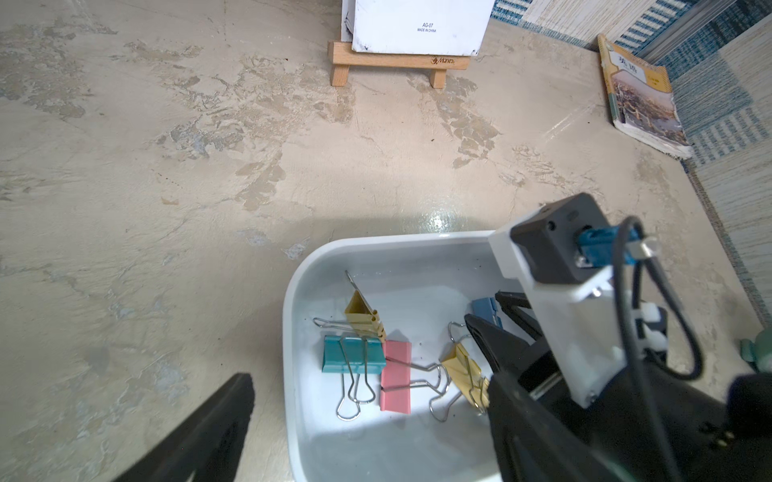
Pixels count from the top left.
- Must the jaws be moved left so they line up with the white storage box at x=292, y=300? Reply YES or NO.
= YES
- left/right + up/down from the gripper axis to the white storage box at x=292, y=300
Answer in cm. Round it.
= left 5 and down 3
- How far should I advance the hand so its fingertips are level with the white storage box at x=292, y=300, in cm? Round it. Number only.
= 8
